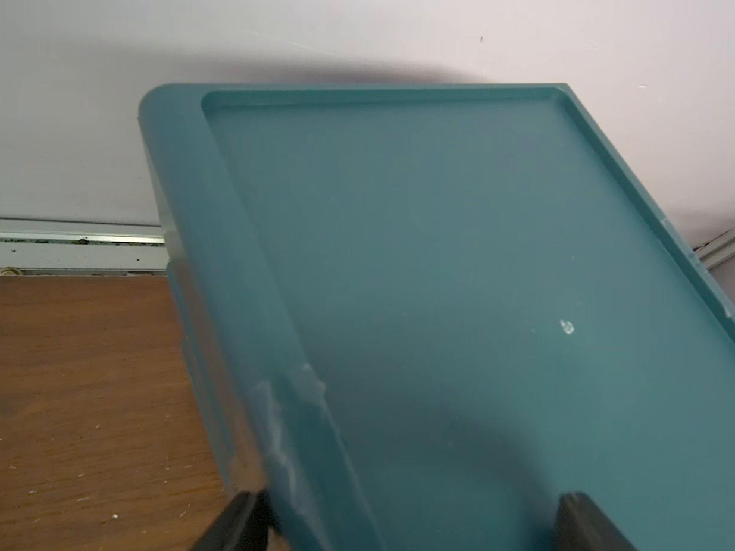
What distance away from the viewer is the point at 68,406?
0.272 meters

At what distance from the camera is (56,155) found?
0.272 m

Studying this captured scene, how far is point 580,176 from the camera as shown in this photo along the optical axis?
6.67 inches

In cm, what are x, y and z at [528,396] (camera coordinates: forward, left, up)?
(11.0, -4.6, -3.2)

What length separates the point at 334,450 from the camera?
0.079 metres

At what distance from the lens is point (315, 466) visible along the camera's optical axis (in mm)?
77

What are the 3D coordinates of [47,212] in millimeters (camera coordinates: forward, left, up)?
(311, 220, 42)

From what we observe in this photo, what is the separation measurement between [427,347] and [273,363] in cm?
4.1

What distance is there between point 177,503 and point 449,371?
231mm

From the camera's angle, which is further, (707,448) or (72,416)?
(72,416)

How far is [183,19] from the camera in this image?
0.214m

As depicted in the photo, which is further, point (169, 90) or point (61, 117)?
point (61, 117)

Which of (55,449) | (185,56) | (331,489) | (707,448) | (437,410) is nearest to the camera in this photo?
(331,489)

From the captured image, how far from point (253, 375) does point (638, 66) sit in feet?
1.121

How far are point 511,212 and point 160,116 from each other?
114 mm

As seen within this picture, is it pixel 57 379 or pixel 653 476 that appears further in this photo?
pixel 57 379

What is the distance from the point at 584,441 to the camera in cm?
10.8

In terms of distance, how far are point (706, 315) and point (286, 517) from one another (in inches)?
6.90

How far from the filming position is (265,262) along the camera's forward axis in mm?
97

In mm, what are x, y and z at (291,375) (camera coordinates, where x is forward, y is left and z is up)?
(85, 15, -19)

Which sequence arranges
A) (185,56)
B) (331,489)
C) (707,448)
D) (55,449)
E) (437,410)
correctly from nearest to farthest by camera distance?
1. (331,489)
2. (437,410)
3. (707,448)
4. (185,56)
5. (55,449)

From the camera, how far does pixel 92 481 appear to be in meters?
0.258

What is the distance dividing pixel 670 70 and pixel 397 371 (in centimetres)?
34.0
